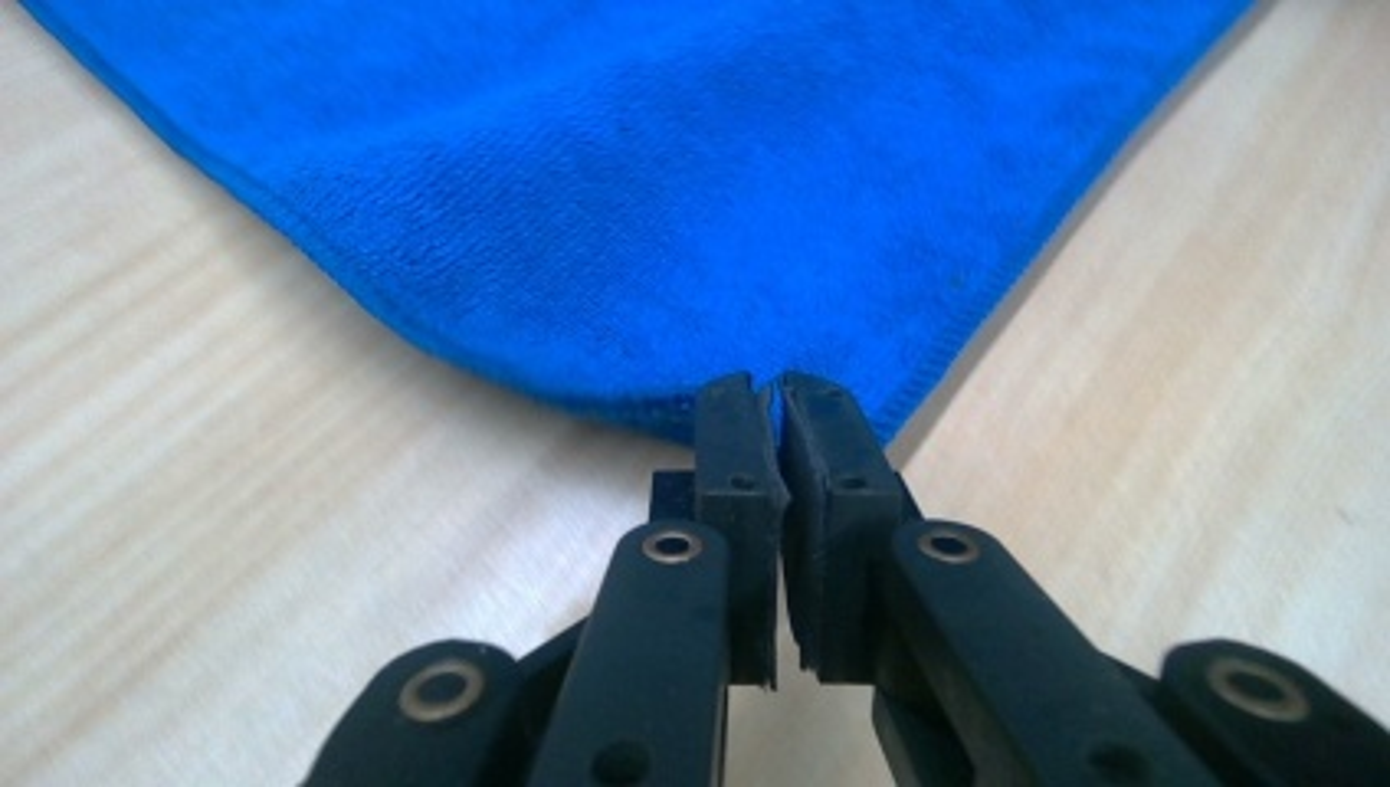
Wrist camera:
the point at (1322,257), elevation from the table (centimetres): 0.0
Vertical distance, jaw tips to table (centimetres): 2.5
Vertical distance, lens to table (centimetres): 12.9
